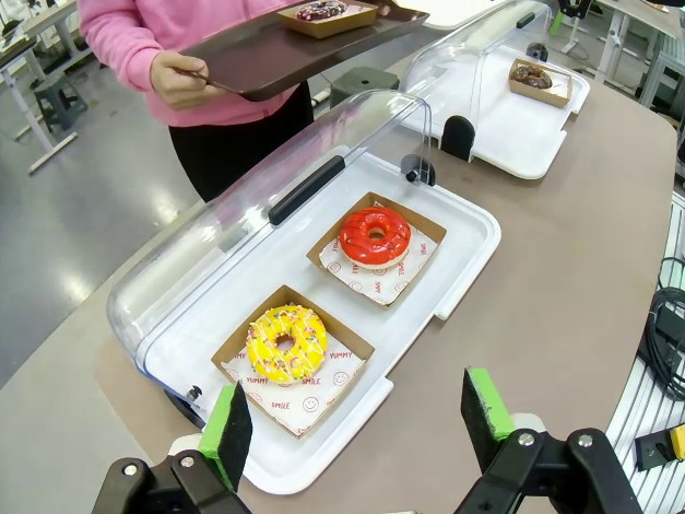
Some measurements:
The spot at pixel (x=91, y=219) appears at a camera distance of 1839 mm.
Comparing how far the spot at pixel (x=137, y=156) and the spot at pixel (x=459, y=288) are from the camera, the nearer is the spot at pixel (x=459, y=288).
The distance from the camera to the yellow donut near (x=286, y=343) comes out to 442 mm.
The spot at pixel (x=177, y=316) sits 307 mm from the camera.
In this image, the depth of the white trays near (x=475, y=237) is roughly 530 mm.
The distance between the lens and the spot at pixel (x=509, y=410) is 404 mm.
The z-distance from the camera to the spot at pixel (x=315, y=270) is 523 mm.
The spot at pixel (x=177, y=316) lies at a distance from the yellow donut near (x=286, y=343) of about 162 mm.
